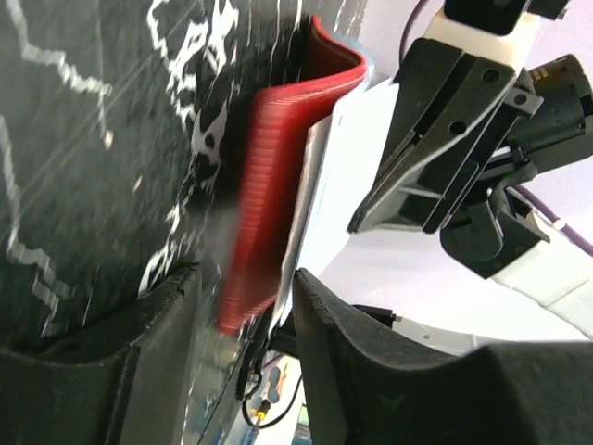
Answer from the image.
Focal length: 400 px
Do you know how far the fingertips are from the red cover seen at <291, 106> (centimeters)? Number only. 6
